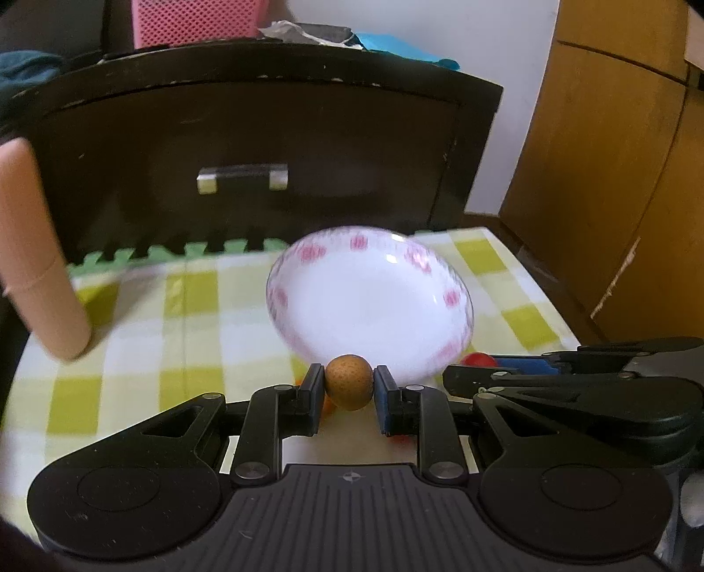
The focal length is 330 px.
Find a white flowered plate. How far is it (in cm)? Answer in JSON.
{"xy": [372, 295], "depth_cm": 32.0}
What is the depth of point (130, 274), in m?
0.295
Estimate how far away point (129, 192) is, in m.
0.278
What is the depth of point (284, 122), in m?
0.282
